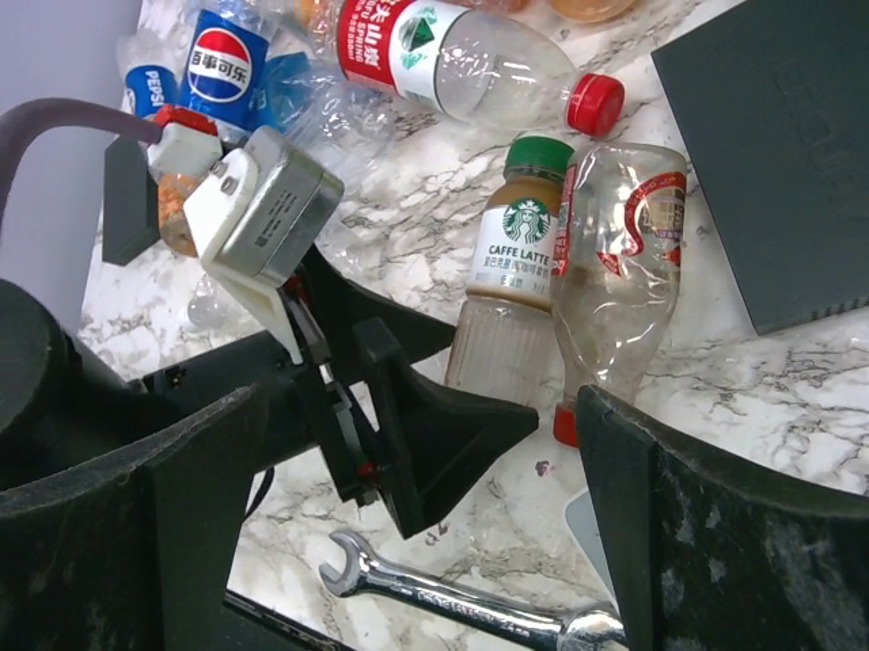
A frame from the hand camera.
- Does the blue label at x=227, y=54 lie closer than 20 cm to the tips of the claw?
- No
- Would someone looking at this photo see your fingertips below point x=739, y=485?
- No.
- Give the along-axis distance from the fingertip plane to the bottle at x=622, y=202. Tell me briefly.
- 12.4 cm.
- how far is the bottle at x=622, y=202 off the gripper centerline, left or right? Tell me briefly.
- Should be 9.2 cm right.
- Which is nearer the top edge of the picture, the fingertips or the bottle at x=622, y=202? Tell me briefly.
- The bottle at x=622, y=202 is nearer the top of the picture than the fingertips.
